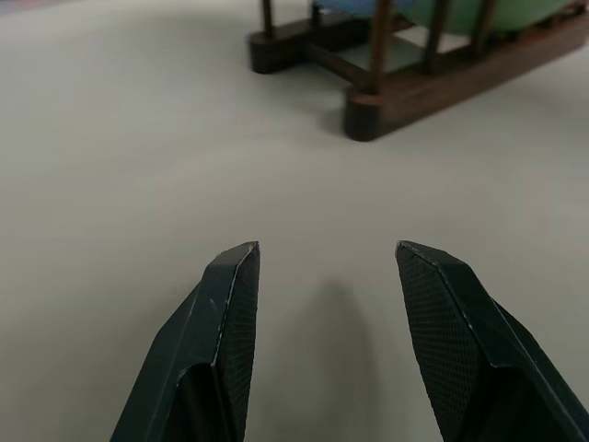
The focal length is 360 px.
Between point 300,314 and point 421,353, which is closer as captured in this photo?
point 421,353

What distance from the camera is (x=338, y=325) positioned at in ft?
0.357

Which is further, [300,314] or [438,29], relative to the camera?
[438,29]

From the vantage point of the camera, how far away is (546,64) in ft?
0.766

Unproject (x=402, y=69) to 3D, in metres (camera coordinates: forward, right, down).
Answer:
(0.187, 0.056, -0.080)

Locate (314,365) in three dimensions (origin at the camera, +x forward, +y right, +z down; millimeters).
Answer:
(101, 5, 40)

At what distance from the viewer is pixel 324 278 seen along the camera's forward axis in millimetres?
121

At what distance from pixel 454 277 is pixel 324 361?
4.6 cm

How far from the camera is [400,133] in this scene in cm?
18.5

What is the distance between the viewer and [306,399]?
9.4 centimetres

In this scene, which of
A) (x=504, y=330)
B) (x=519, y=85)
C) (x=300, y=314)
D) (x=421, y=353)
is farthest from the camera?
(x=519, y=85)

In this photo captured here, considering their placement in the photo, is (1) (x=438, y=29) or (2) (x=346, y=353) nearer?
(2) (x=346, y=353)

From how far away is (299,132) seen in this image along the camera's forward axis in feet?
0.614

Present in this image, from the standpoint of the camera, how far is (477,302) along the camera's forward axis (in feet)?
0.223

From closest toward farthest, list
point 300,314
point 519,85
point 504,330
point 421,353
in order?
1. point 504,330
2. point 421,353
3. point 300,314
4. point 519,85

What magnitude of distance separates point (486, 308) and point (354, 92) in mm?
132

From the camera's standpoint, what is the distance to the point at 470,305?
0.067 metres

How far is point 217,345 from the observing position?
0.201 ft

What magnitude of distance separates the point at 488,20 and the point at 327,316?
0.563ft

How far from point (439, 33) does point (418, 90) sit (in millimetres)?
27

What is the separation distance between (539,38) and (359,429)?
0.244 meters

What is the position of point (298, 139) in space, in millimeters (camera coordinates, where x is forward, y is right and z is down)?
(183, 2, -42)

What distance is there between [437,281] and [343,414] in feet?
0.142
